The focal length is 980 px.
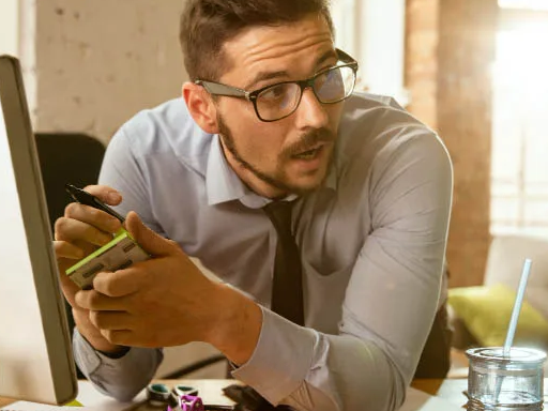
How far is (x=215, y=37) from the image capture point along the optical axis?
63.3 inches

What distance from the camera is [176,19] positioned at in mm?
3434

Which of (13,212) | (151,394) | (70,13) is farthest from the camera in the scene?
(70,13)

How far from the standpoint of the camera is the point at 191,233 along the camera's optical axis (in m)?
1.85

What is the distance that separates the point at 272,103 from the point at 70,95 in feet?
4.82

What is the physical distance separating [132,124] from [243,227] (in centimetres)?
29

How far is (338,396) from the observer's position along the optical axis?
1.26 m

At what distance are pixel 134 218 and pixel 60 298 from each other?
18 centimetres

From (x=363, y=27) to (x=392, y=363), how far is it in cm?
475

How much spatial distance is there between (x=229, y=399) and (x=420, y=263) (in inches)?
13.8

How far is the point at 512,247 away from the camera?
4234 millimetres

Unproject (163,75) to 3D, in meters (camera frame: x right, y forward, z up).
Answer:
(-0.38, 3.37, 0.45)

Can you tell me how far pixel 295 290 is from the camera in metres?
1.70

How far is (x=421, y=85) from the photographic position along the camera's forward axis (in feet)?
19.0

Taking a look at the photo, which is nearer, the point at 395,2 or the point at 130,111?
the point at 130,111

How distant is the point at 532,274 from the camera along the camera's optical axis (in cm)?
401

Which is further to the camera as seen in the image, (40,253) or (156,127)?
(156,127)

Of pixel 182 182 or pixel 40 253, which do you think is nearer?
pixel 40 253

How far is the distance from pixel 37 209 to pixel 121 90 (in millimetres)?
2331

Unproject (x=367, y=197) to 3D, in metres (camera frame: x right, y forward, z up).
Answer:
(0.15, 1.61, 0.01)

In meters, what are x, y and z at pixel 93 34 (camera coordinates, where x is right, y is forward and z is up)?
(-0.55, 2.98, 0.52)

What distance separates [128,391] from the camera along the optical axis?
1.44 metres

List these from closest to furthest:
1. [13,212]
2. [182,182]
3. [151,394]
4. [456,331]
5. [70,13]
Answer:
[13,212]
[151,394]
[182,182]
[70,13]
[456,331]
